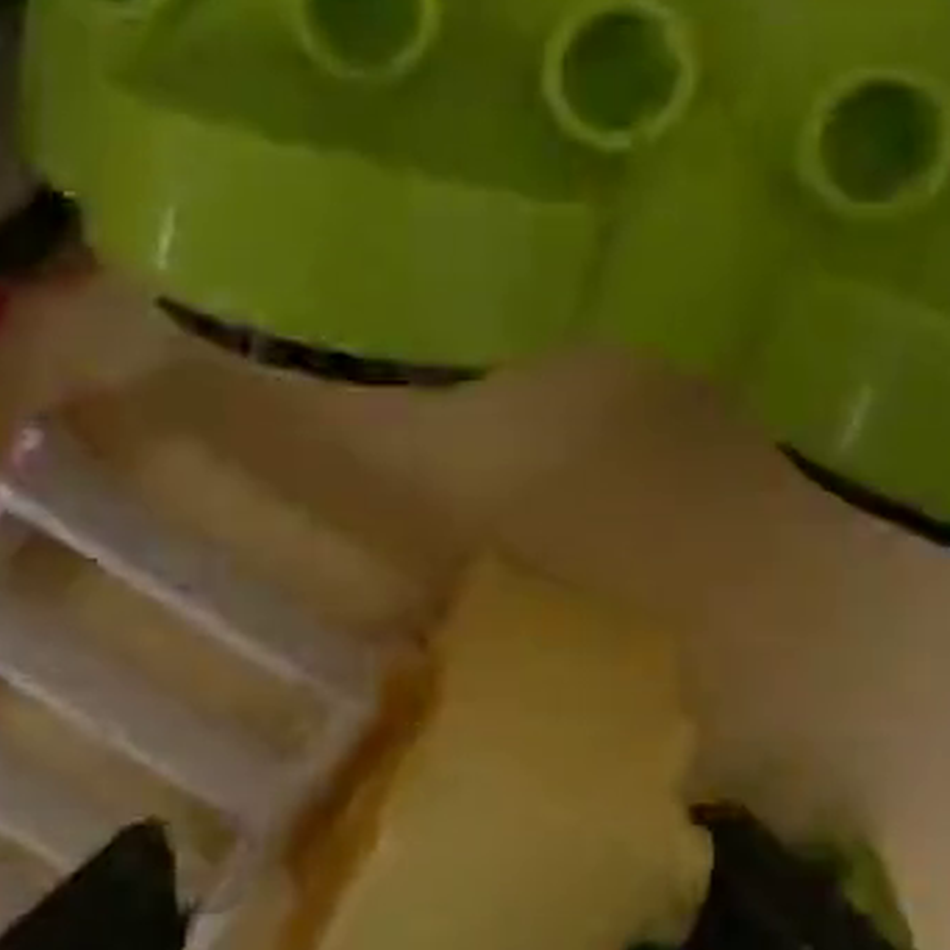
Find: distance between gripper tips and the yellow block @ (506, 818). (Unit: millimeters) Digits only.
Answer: 15
